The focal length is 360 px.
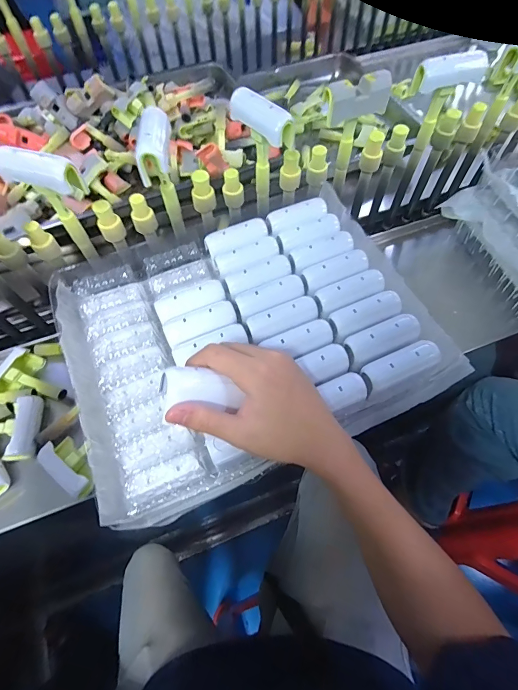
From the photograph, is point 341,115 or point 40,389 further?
point 40,389

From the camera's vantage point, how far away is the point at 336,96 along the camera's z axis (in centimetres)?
37.7

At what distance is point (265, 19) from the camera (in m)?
0.803

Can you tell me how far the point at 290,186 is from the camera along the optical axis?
463 millimetres

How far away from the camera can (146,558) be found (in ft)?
2.389

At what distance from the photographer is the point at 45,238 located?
1.297 ft

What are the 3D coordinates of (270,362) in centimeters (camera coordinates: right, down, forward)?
(0.9, 1.4, 27.0)

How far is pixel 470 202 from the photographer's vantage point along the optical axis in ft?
1.831

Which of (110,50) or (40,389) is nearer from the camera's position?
(40,389)

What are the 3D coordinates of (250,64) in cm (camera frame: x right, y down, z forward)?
(-2.1, -68.1, 86.6)

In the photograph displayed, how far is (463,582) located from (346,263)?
0.318 meters

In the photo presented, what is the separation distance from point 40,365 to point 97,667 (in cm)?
90.5

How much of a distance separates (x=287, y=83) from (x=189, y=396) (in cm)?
88.7

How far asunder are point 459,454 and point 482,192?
0.524 m

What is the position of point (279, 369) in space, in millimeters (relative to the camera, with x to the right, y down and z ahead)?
(16, 18, 273)

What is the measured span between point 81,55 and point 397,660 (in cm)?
114.9

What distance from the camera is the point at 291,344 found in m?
0.352

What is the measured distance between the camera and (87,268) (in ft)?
1.416

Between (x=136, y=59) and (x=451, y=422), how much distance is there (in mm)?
1042

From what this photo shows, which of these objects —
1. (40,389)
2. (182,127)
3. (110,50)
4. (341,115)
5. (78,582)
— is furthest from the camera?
(78,582)

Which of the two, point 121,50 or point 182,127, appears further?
point 121,50

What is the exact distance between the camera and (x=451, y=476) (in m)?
0.812

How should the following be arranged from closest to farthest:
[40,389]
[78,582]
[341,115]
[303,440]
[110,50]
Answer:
1. [303,440]
2. [341,115]
3. [40,389]
4. [110,50]
5. [78,582]
